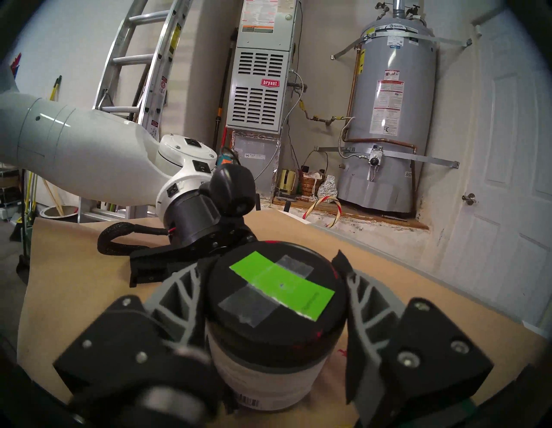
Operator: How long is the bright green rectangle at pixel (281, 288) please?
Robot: 4.7 cm.
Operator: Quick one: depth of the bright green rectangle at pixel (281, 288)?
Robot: 9.4 cm.
